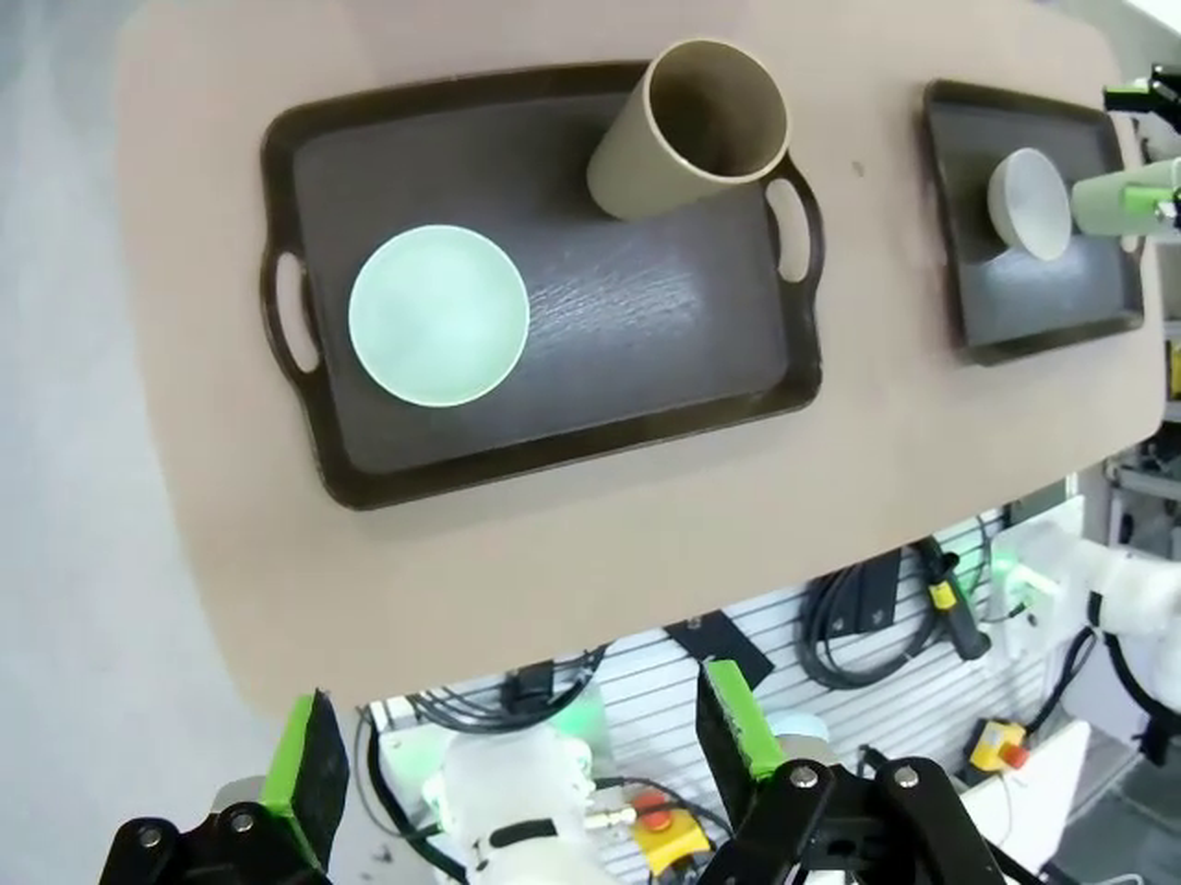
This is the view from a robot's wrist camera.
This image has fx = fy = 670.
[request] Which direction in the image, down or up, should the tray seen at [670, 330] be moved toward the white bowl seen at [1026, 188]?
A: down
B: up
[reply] B
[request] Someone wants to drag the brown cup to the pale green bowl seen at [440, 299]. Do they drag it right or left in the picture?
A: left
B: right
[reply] A
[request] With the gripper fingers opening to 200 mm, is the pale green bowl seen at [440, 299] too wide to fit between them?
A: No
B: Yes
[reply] A
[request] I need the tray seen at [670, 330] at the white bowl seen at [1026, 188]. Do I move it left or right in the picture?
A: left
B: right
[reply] B
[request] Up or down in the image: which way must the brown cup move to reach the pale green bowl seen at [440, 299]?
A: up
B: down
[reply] B
